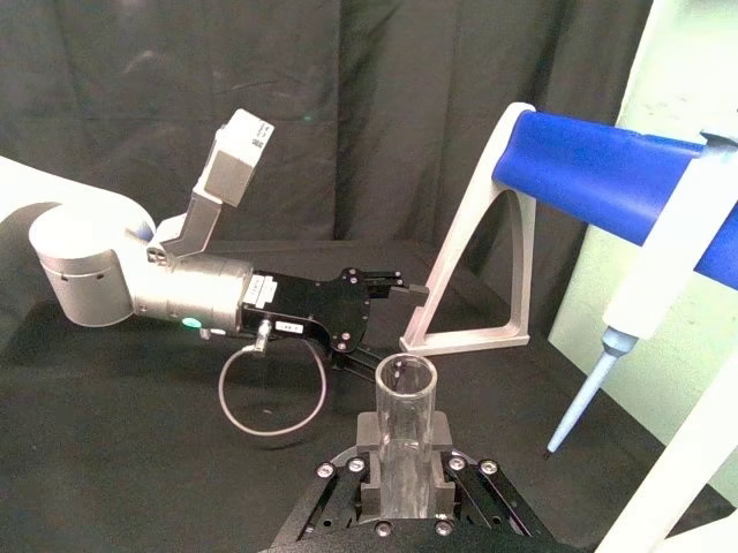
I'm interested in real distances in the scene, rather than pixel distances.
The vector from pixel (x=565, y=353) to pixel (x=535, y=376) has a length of 49.7 centimetres.
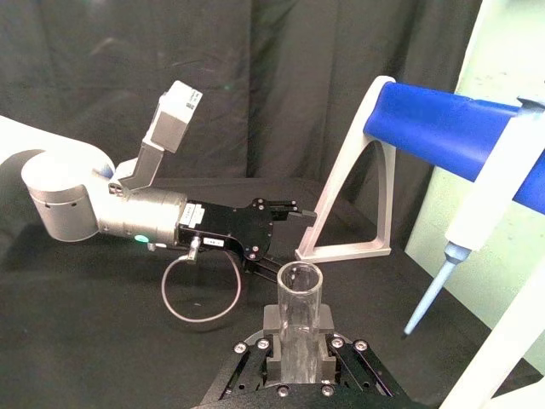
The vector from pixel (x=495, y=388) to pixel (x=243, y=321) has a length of 24.5 centimetres.
